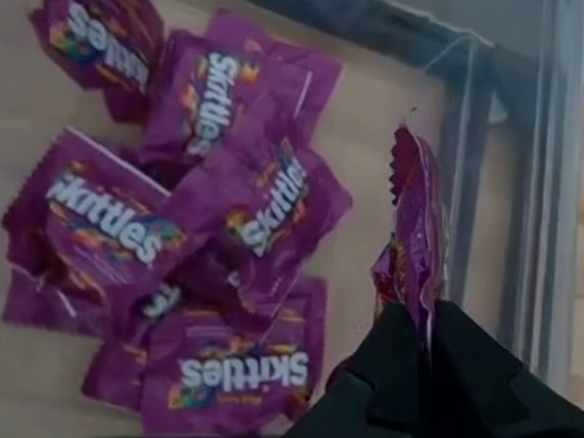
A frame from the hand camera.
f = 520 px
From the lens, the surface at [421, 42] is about 300mm away.
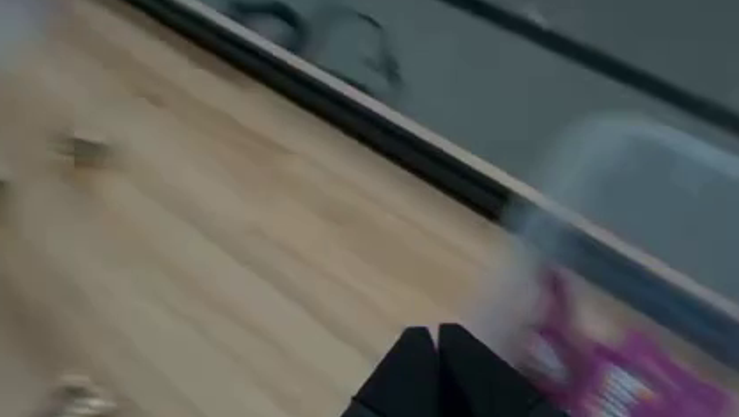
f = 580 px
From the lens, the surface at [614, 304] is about 375mm away.
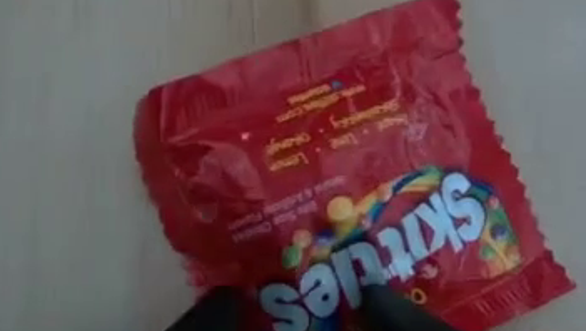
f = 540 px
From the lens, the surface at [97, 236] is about 102mm away.
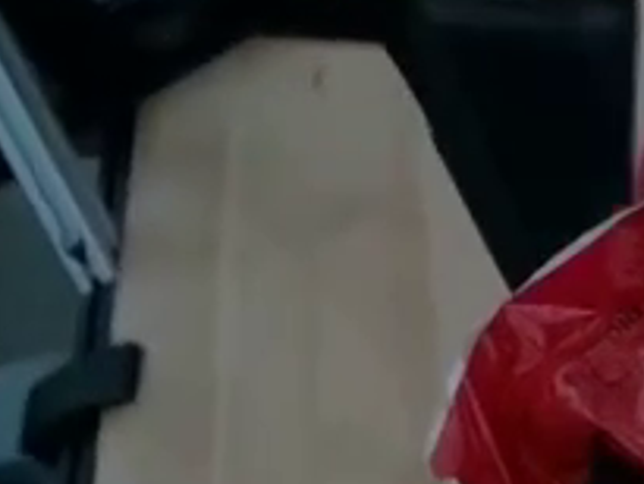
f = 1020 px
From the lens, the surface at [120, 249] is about 471mm away.
